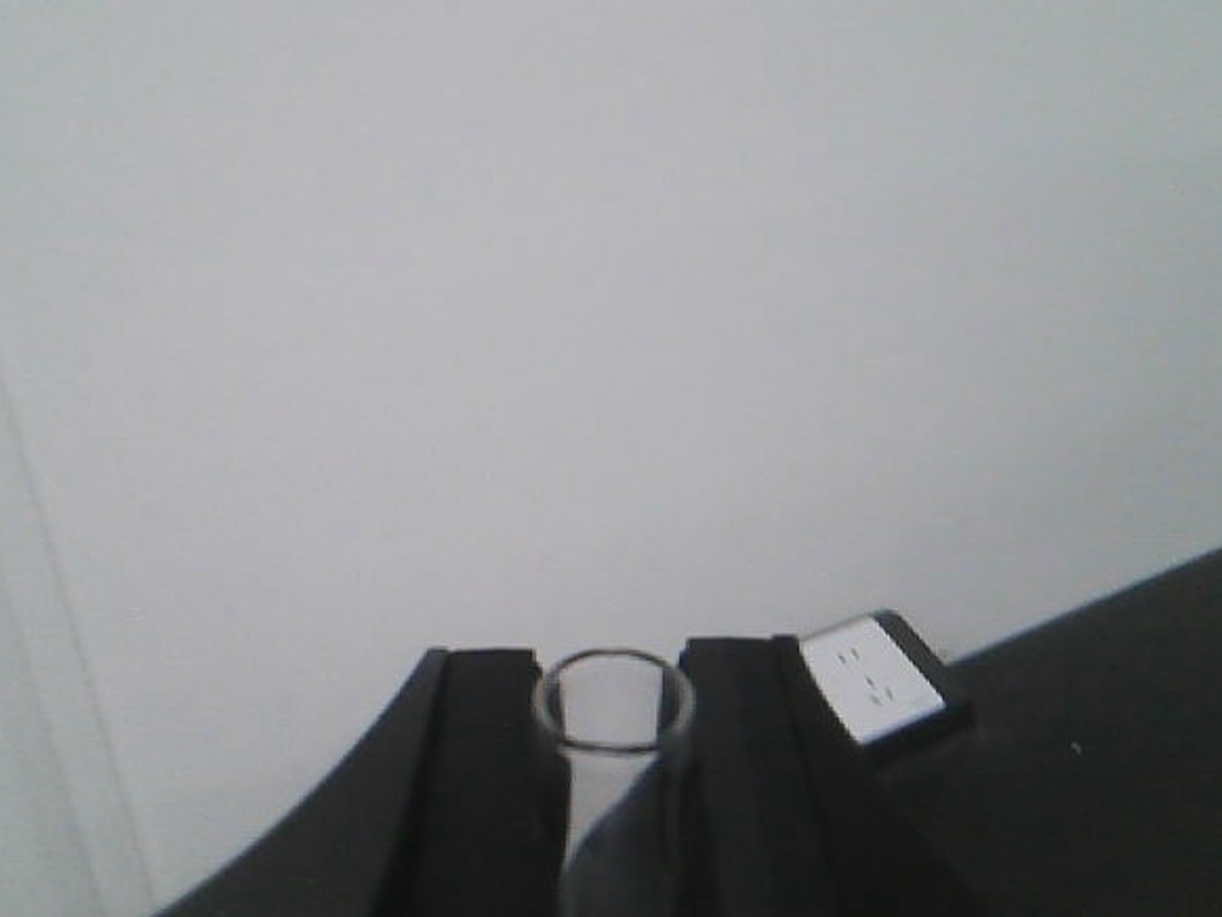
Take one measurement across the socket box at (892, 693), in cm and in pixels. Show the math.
True size ≈ 10.7 cm
Edges: (846, 624), (926, 744)
Size in pixels = √((926 − 846)² + (744 − 624)²) = 144 px
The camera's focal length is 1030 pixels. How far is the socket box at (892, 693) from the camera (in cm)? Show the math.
Depth = focal length × true size / size in pixels = 1030 × 10.7 / 144 = 76.5 cm
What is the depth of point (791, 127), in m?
0.752
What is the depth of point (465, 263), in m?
0.654
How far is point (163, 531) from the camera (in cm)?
59.2
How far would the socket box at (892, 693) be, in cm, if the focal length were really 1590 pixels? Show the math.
Depth = focal length × true size / size in pixels = 1590 × 10.7 / 144 = 118.1 cm
